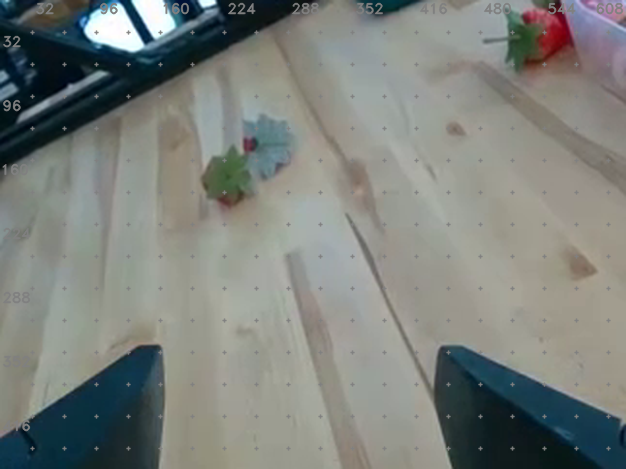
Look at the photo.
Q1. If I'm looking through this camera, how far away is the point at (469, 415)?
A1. Roughly 3.7 inches.

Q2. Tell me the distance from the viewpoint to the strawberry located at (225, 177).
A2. Roughly 17.0 inches.

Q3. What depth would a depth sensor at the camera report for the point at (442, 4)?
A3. Roughly 22.0 inches.

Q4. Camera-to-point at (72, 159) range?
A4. Roughly 26.1 inches.

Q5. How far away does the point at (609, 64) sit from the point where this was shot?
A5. Roughly 14.1 inches.

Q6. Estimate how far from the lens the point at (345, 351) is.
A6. Roughly 11.8 inches.

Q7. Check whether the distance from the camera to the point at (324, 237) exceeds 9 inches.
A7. Yes.

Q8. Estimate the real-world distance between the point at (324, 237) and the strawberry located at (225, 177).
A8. Roughly 3.8 inches.

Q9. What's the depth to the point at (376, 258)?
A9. Roughly 13.4 inches.

